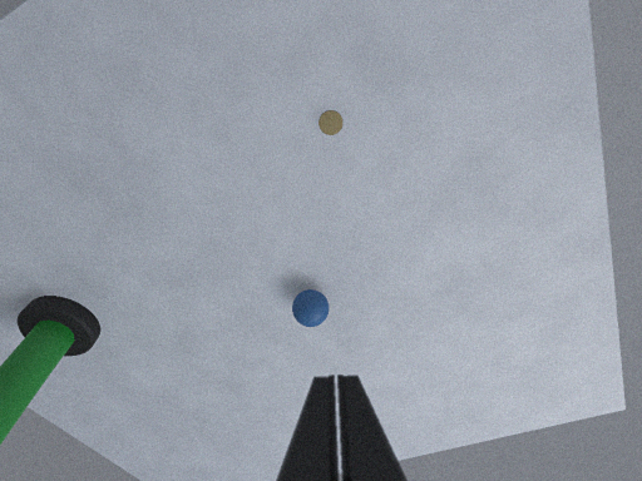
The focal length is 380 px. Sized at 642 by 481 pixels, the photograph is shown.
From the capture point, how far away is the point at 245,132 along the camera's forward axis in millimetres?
342

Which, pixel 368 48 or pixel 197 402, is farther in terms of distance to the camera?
pixel 197 402

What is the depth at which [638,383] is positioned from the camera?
2014 millimetres

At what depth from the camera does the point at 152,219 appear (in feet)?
1.296

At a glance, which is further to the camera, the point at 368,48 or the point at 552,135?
the point at 552,135

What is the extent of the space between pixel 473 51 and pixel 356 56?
0.094 metres

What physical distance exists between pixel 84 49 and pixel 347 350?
16.84 inches

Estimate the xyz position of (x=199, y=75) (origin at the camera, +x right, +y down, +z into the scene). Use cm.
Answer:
(-10.2, -13.9, 31.7)

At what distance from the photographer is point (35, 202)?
1.265 ft

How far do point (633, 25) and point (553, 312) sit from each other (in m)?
1.158

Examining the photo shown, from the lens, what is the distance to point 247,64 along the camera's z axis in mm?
311

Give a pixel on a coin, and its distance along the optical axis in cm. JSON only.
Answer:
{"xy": [330, 122], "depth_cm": 33.4}

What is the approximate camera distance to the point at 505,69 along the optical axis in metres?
0.310

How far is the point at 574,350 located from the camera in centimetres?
49.6

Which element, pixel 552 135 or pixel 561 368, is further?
pixel 561 368

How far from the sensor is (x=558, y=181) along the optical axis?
0.364 m

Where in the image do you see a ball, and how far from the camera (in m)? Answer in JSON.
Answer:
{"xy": [310, 308], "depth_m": 0.411}

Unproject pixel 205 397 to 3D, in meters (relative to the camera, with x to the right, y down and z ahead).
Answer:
(-0.175, 0.237, 0.565)

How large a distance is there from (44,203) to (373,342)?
16.04 inches
